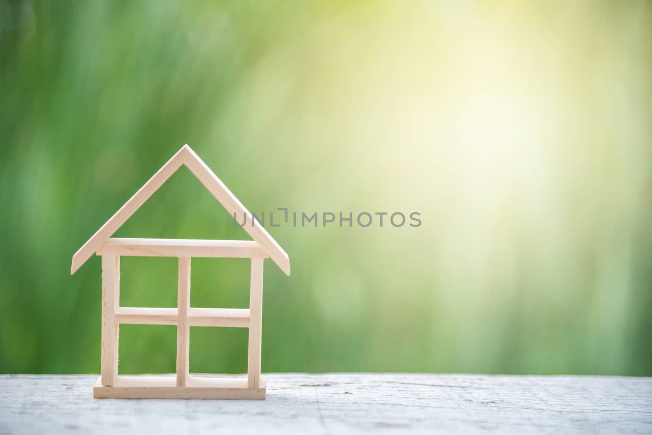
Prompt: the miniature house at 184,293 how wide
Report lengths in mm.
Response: 77

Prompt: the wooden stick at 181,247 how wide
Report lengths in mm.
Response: 6

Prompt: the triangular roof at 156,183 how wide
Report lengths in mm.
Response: 71

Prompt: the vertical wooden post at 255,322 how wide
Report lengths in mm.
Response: 5

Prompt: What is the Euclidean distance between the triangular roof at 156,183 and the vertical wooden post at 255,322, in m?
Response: 0.068

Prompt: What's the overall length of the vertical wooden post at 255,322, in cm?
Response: 5.2

